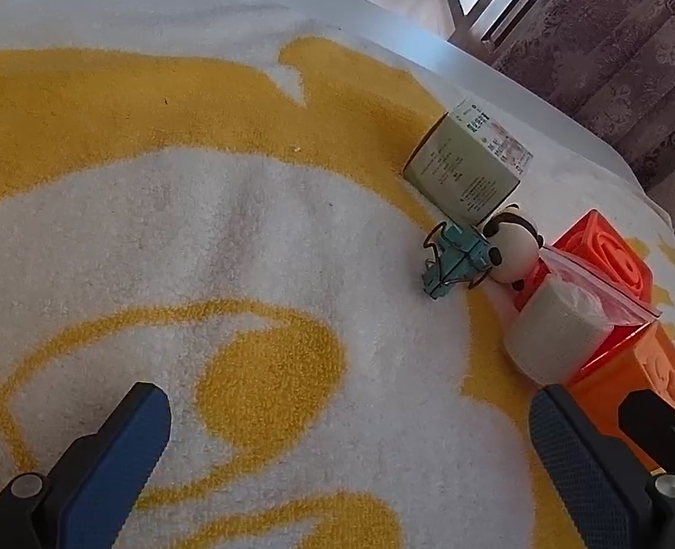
[request] Which is further into the scene, the small doll located at <512, 250> or the bag located at <561, 327>?
[reply] the small doll
[request] Which would the camera see as farther away: the light orange cube located at <659, 376> or the point at <267, 126>?
[reply] the point at <267, 126>
[request] Depth estimate for the point at <260, 83>, please.
[reply] 234 millimeters
[request] Which is farther from the spot the photo was taken from, the point at <438, 308> or the point at <279, 379>?
[reply] the point at <438, 308>
[request] What depth does the camera see the point at <170, 203> at?
[reply] 164 millimeters
[request] Depth reading at the point at <550, 303>?
[reply] 178 millimeters
[request] How far back from the lens is the point at <371, 341>?
[reply] 172 millimeters
